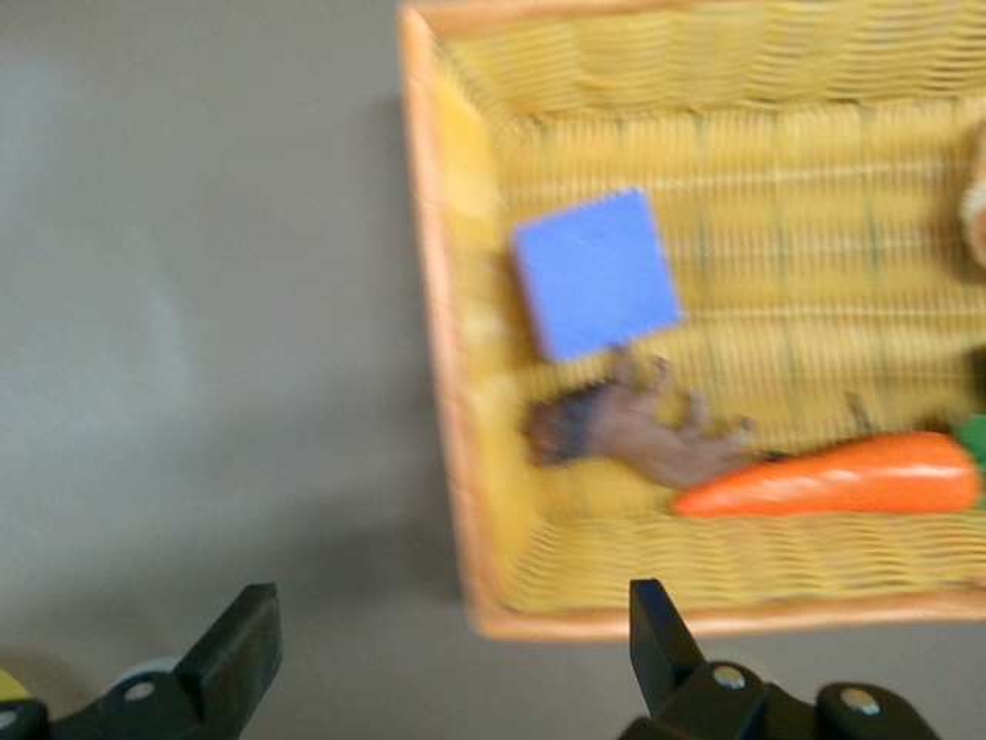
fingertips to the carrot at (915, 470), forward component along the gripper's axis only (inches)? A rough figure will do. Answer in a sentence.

The carrot at (915, 470) lies ahead of the gripper tips, along the gripper axis, by 5 in.

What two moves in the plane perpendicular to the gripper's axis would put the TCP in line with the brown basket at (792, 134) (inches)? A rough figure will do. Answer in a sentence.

The in-plane displacement from the gripper axis to the brown basket at (792, 134) amounts to 7 in right and 7 in up.

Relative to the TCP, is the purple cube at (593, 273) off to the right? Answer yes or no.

yes

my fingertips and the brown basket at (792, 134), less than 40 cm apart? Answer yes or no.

yes

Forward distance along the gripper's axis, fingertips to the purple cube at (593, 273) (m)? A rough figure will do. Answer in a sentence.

Along where the gripper points, the separation between its tips and the purple cube at (593, 273) is 0.11 m.

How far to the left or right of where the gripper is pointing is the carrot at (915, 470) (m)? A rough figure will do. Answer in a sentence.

In the left-right direction, the carrot at (915, 470) is displaced from the claw by 0.22 m right.

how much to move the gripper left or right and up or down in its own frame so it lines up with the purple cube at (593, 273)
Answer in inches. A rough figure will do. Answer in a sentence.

To line the gripper up with the purple cube at (593, 273) in its own frame, it should move 2 in right and 4 in up.

